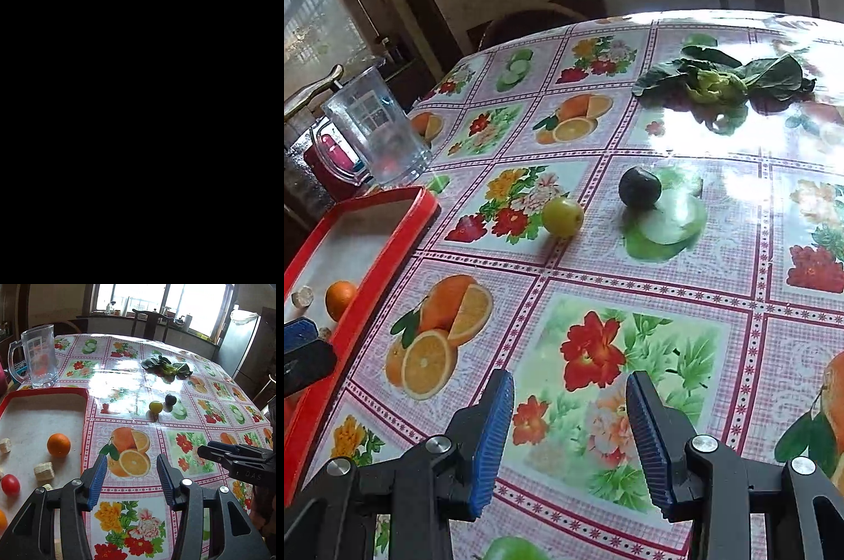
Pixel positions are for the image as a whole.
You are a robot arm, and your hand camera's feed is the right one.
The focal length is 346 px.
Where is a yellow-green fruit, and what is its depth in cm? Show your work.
Location: (563, 217)
Opposite edges: (544, 206), (579, 229)
Apparent size = √((579 - 544)² + (229 - 206)²) = 42 px
Real size ≈ 2.7 cm
Distance = focal length · real size / apparent size = 346 · 2.7 / 42 = 22.2 cm
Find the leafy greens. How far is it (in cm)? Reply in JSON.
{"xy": [720, 75], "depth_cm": 23.7}
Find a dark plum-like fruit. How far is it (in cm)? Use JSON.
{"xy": [640, 188], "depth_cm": 20.2}
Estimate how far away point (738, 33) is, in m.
0.285
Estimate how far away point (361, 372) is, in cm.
21.5
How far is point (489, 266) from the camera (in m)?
0.232
